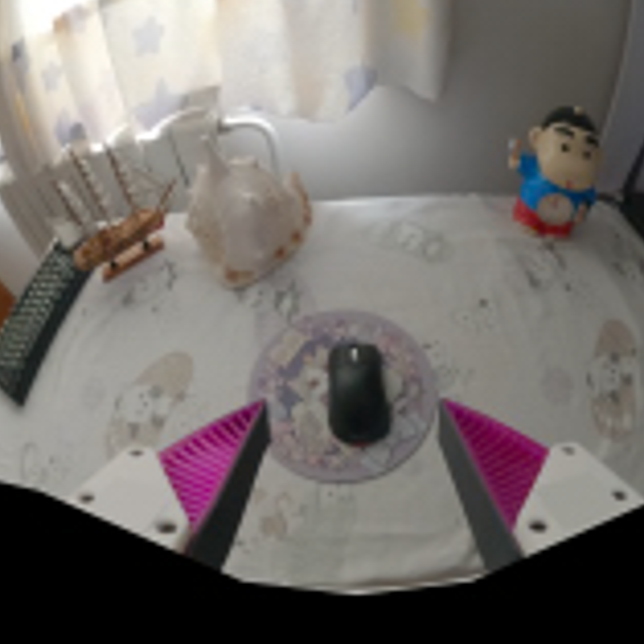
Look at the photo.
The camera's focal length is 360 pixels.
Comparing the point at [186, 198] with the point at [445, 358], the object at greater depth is the point at [186, 198].
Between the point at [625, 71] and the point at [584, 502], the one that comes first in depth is the point at [584, 502].
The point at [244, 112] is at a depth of 63.8 cm.
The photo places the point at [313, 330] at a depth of 47.3 cm.
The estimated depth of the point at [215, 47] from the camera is 49.2 cm.
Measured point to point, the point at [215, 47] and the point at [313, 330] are 53.9 cm apart.
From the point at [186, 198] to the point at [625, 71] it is 109.3 cm.
